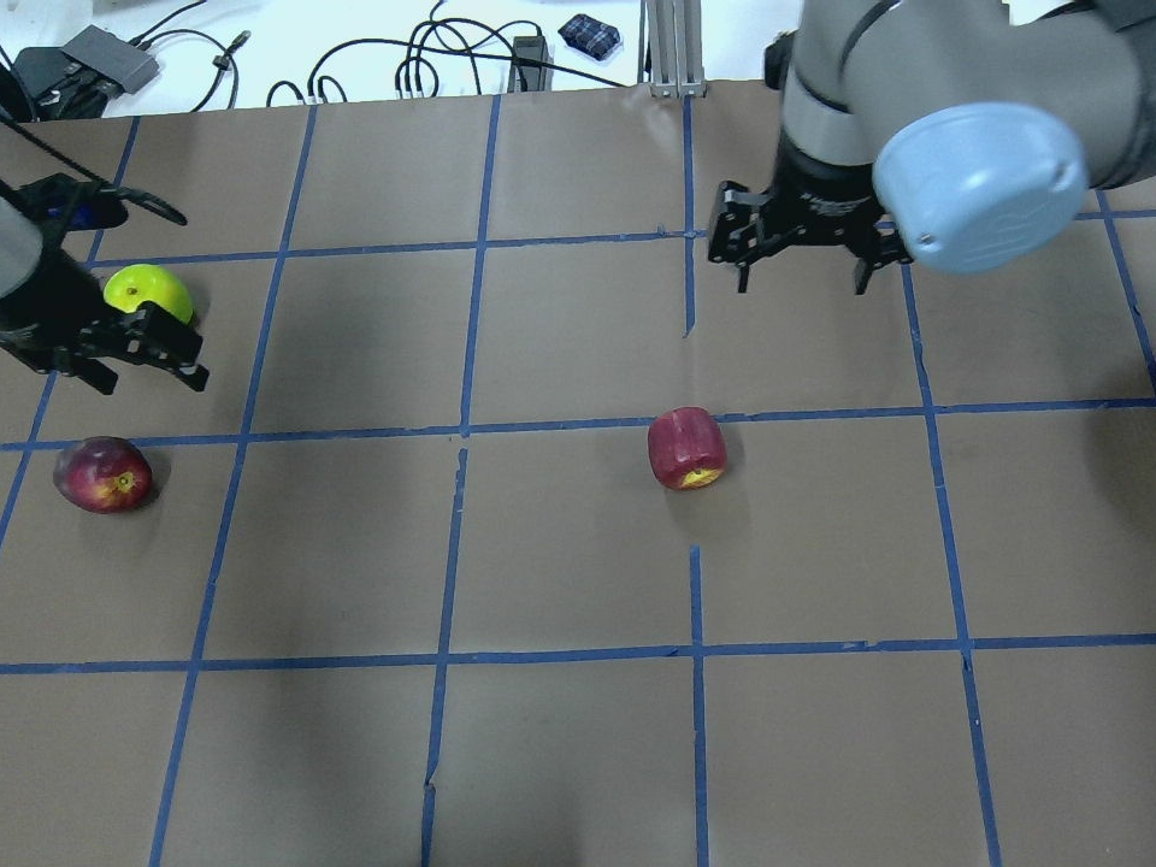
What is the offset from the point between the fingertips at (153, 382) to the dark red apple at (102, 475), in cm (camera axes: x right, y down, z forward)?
-8.5, 8.7, 5.8
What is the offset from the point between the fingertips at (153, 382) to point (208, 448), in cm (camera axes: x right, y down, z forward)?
-2.6, 6.3, 13.9
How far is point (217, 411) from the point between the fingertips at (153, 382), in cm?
15.9
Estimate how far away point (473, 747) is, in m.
0.764
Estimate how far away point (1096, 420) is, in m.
0.862
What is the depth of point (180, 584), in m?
0.838
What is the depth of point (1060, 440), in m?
0.855
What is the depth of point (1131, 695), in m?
0.749
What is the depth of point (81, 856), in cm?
74.1
